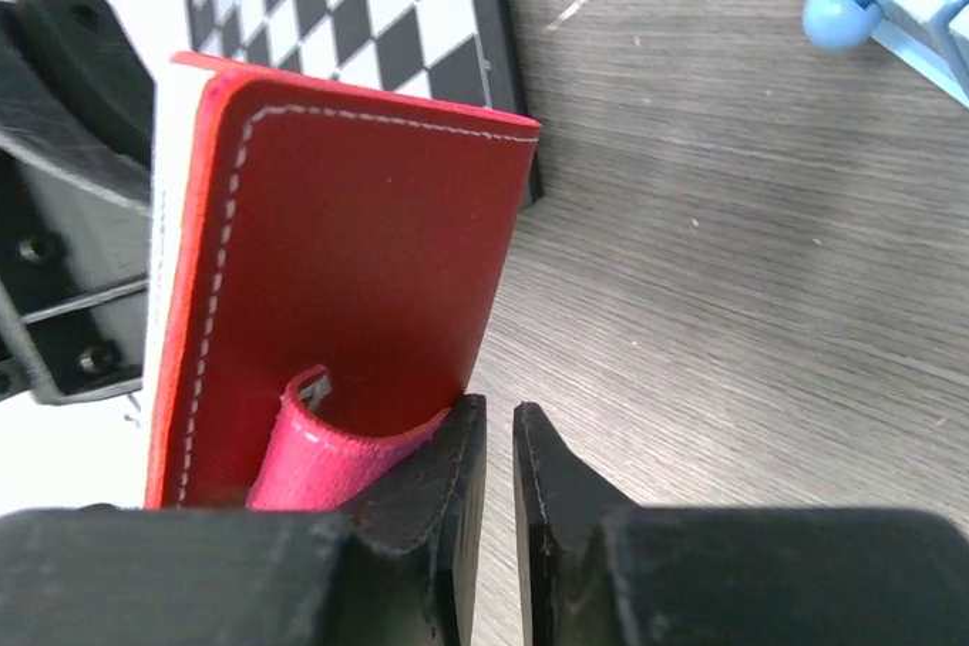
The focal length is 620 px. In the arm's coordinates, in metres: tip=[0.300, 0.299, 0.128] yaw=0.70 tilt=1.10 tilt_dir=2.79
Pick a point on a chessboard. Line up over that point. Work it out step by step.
Chessboard: at (423, 49)
Where the gripper would land: (707, 390)
Error right in the picture ≈ -0.132 m
Error up in the picture ≈ 0.160 m
Picture right, in the arm's axes = (cos(yaw), sin(yaw)) = (cos(0.70), sin(0.70)) = (0.765, 0.644)
Picture up, in the arm's axes = (-sin(yaw), cos(yaw)) = (-0.644, 0.765)
Move = error right × picture right + error up × picture up = -0.132 × (0.765, 0.644) + 0.160 × (-0.644, 0.765) = (-0.204, 0.037) m
New position = tip + move = (0.300, 0.299) + (-0.204, 0.037) = (0.096, 0.336) m
Distance to move = √((-0.204)² + 0.037²) = 0.207 m
Lined up before moving (within 0.02 m)? 0.207 ≥ 0.02, so no
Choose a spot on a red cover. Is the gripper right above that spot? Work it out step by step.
Red cover: at (356, 184)
Where the gripper would land: (707, 390)
Error right in the picture ≈ 0.027 m (measured parallel to the ground, though from here the point appears left of the landing spot)
Error up in the picture ≈ 0.040 m
Picture right, in the arm's axes = (cos(yaw), sin(yaw)) = (cos(0.70), sin(0.70)) = (0.765, 0.644)
Picture up, in the arm's axes = (-sin(yaw), cos(yaw)) = (-0.644, 0.765)
Move = error right × picture right + error up × picture up = 0.027 × (0.765, 0.644) + 0.040 × (-0.644, 0.765) = (-0.005, 0.048) m
New position = tip + move = (0.300, 0.299) + (-0.005, 0.048) = (0.295, 0.347) m
Distance to move = √((-0.005)² + 0.048²) = 0.048 m
Lined up (within 0.02 m)? 0.048 ≥ 0.02, so no
